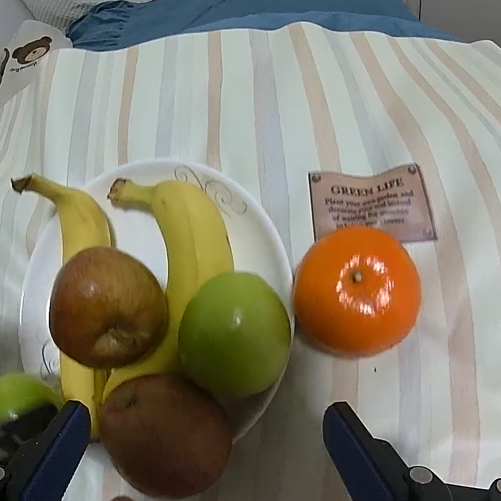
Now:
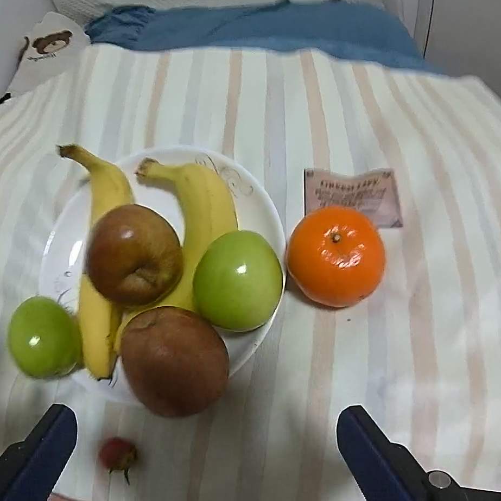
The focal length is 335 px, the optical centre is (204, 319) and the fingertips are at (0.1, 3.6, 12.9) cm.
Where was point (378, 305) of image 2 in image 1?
[411, 347]
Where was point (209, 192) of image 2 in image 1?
[190, 219]
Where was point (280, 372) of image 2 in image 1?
[293, 435]
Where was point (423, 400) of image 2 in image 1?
[461, 461]
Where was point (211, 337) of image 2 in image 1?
[205, 409]
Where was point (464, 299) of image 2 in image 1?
out of view
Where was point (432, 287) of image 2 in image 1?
[476, 321]
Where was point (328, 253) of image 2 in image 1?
[346, 292]
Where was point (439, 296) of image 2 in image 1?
[484, 332]
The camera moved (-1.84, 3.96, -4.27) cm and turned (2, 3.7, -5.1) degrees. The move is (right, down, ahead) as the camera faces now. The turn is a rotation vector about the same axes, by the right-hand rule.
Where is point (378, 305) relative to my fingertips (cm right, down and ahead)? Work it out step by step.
Same point in image 1: (411, 347)
Lens distortion: too large to triangulate
Depth ≈ 20.2 cm
Right of the camera ≈ 11.6 cm
Down from the camera ≈ -1.0 cm
Offset = (right, down, depth) − fingertips = (11.6, -1.0, 20.2) − (0.1, 3.6, 12.9) = (11.5, -4.6, 7.3) cm
Between the fingers? no
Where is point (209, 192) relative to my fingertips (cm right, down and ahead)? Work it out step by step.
Same point in image 1: (190, 219)
Lens distortion: too large to triangulate
Depth ≈ 23.6 cm
Right of the camera ≈ 0.3 cm
Down from the camera ≈ -9.5 cm
Offset = (right, down, depth) − fingertips = (0.3, -9.5, 23.6) − (0.1, 3.6, 12.9) = (0.2, -13.1, 10.7) cm
Between the fingers? no
